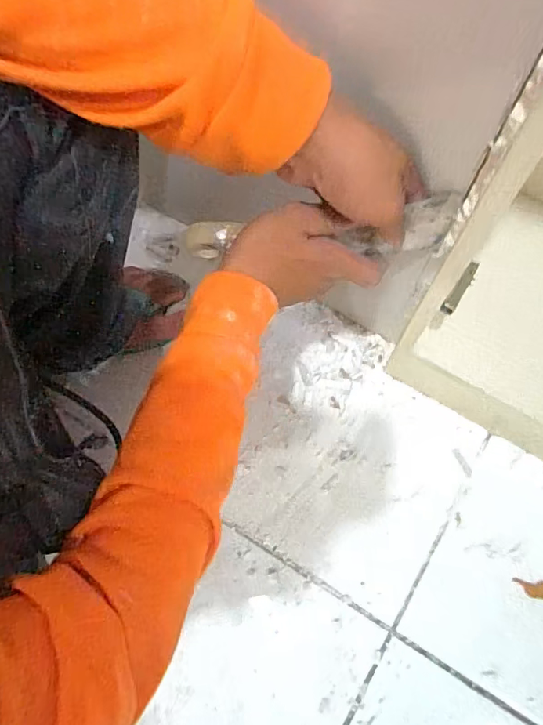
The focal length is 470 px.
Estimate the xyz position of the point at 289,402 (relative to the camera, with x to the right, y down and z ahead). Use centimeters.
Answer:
(2.3, 4.9, 57.5)

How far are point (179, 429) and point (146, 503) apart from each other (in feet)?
0.151

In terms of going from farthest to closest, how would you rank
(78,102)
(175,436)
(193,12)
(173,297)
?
(173,297), (175,436), (78,102), (193,12)

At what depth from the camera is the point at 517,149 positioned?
8.84 inches

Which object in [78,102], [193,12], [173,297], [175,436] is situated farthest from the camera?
[173,297]

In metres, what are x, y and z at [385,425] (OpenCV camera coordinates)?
(0.137, 0.076, 0.561)

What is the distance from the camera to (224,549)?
0.524 m

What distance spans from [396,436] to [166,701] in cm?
36.7

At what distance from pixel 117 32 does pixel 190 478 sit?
22.8 cm

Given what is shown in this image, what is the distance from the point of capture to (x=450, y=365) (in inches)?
18.85

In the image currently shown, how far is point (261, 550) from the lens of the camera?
20.69 inches

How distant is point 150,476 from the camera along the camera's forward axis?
0.928 ft

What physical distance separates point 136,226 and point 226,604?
490 millimetres

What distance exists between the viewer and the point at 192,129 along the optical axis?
0.257 meters

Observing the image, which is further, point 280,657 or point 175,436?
point 280,657

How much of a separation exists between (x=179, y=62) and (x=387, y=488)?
1.491 feet

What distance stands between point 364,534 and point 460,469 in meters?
0.134

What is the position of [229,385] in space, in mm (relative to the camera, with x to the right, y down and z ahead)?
(-27, 15, 311)

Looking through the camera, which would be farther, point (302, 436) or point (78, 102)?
point (302, 436)

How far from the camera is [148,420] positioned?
30.6 centimetres

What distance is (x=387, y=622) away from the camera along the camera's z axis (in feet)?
1.616

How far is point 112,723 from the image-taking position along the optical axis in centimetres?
22.9

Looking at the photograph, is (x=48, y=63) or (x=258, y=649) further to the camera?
(x=258, y=649)
